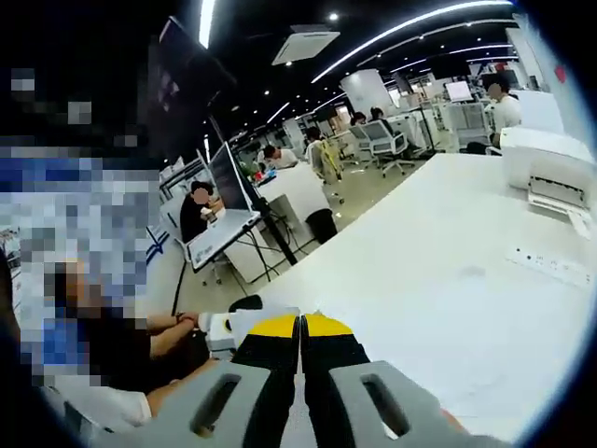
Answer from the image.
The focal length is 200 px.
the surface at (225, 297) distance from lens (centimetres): 187.9
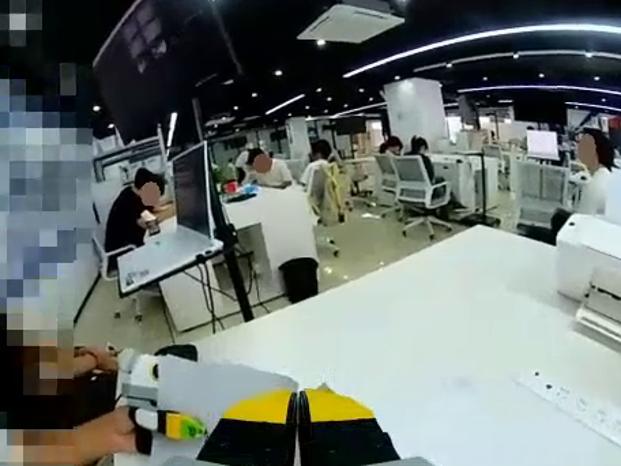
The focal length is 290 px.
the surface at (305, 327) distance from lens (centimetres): 53.5
